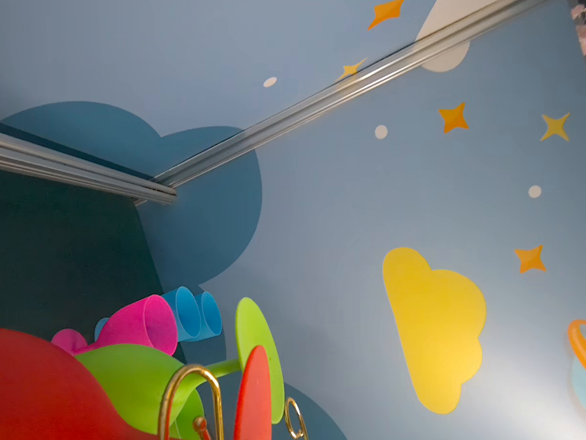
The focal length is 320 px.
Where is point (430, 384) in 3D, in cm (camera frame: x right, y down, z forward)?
(29.7, 34.3, 74.1)

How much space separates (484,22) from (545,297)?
0.495 meters

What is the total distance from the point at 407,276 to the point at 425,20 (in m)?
0.436

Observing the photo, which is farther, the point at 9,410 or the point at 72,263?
the point at 72,263

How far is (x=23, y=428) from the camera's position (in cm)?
7.3

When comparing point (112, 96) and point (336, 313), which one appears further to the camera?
point (336, 313)

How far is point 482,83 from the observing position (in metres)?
0.750

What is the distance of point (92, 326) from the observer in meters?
0.477

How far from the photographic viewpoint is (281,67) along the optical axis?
57.8cm

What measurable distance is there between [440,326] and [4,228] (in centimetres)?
82.1

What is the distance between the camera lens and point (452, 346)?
74.0 cm

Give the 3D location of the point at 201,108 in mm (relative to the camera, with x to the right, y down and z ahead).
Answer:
(-165, -179, 581)

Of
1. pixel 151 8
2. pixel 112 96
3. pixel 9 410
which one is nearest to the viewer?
pixel 9 410

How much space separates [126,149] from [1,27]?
1.056 feet

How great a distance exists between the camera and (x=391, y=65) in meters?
0.741

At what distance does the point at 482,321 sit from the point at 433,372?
0.461ft

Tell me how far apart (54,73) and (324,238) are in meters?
0.573

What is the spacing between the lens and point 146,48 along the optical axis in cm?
39.0

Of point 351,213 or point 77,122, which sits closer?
point 77,122

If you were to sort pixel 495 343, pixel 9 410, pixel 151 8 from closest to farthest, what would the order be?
1. pixel 9 410
2. pixel 151 8
3. pixel 495 343

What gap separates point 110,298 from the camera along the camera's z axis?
546 millimetres

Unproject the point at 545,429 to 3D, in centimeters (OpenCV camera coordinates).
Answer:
(51.1, 40.6, 72.2)

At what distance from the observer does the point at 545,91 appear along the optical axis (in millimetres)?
740
